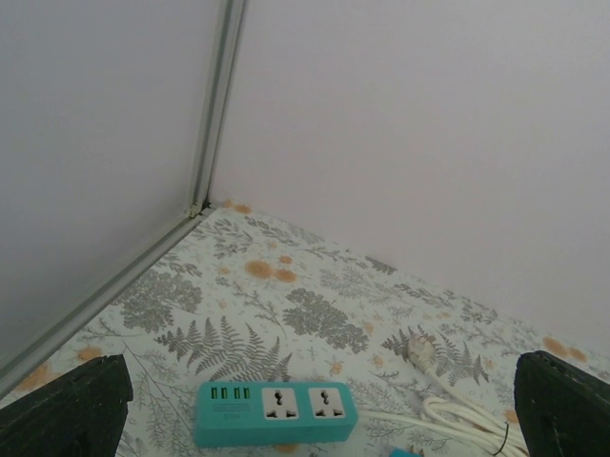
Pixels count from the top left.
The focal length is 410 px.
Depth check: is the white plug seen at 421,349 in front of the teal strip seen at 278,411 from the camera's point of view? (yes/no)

No

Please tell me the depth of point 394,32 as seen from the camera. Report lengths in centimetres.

55.0cm

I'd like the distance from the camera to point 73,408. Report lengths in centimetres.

7.6cm

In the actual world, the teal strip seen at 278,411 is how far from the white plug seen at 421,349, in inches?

8.7in

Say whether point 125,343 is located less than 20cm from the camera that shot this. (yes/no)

No

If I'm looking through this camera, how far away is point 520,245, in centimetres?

63.3cm

